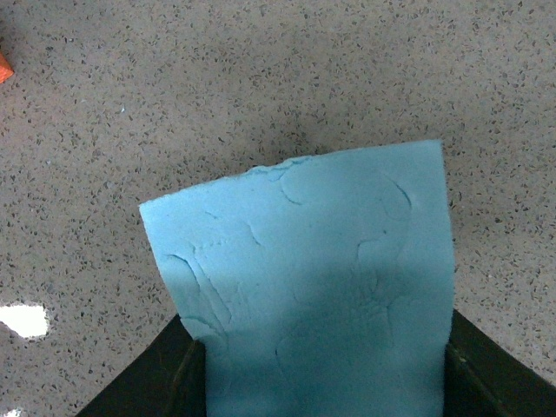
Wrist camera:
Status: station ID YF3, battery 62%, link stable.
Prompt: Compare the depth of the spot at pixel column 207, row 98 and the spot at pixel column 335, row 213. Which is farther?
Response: The spot at pixel column 207, row 98

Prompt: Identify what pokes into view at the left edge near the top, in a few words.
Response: corner of an orange object

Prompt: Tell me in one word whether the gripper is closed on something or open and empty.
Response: Closed

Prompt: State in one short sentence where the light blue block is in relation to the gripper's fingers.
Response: The light blue block is between the gripper's two dark fingers.

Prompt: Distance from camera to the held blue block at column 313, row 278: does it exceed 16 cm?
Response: No

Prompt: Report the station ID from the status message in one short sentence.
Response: The station ID is YF3.

